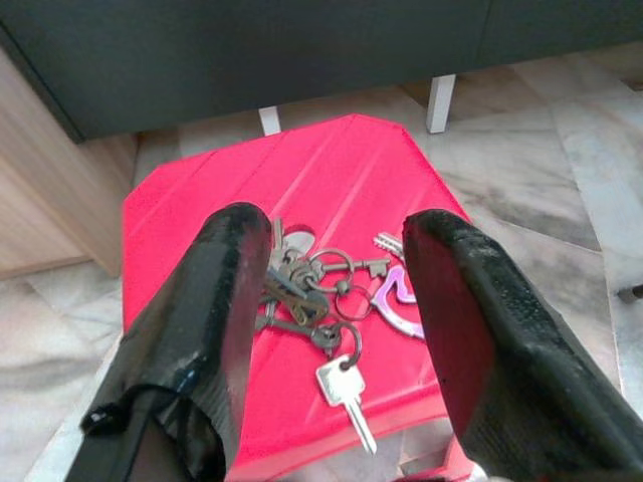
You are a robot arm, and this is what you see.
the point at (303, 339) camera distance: 26 cm
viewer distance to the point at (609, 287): 74 cm
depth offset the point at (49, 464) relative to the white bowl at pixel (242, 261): Can't see any white bowl
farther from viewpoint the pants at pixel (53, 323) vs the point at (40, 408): Not in this picture
